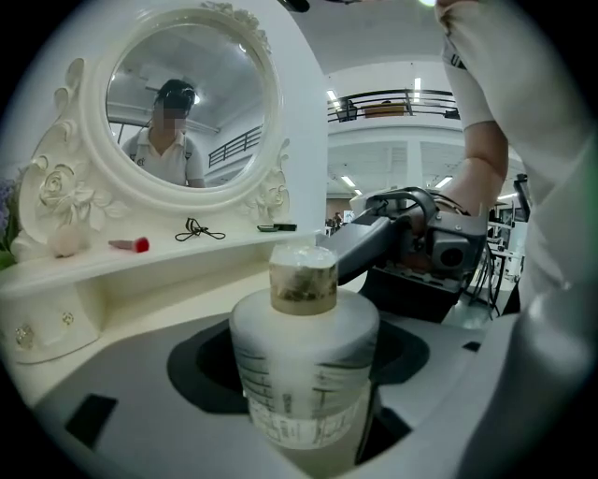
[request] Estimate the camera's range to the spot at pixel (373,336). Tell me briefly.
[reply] I'd estimate 6.8 centimetres.
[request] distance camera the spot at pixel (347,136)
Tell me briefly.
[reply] That's 244.4 centimetres.
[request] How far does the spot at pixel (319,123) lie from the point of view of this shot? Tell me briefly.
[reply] Maybe 70.9 centimetres.
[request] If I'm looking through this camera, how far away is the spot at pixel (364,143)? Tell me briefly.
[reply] 232.1 centimetres from the camera.
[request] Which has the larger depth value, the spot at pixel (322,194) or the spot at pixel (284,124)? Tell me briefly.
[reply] I think the spot at pixel (322,194).
